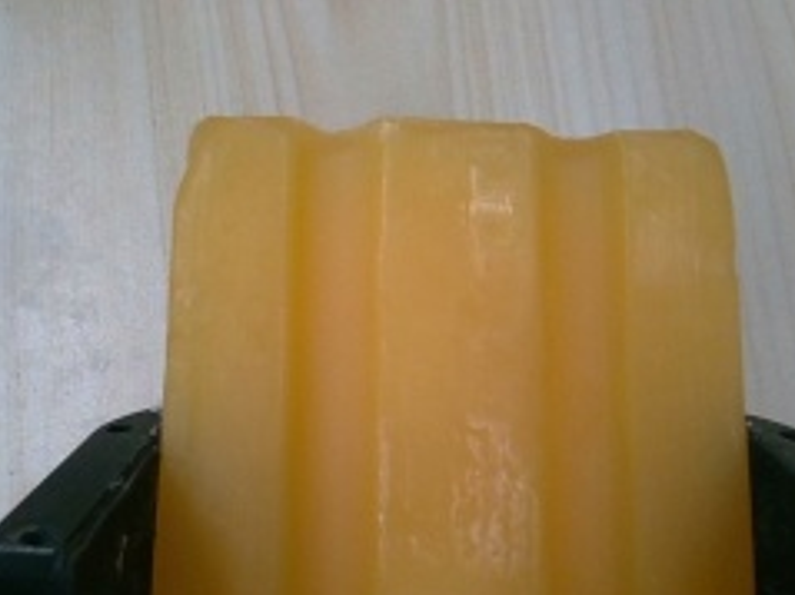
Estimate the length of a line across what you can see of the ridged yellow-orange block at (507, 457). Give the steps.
Real size ≈ 6.5 cm
Endpoints: (164, 457), (743, 457)
Size in pixels = 743 - 164 = 579 px
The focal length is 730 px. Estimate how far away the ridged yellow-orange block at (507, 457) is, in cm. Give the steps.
Depth = focal length × real size / size in pixels = 730 × 6.5 / 579 = 8.2 cm
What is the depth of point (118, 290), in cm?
17.7
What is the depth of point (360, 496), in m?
0.077
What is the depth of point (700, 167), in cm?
8.2
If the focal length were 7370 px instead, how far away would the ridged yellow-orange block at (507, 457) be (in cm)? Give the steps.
Depth = focal length × real size / size in pixels = 7370 × 6.5 / 579 = 82.7 cm
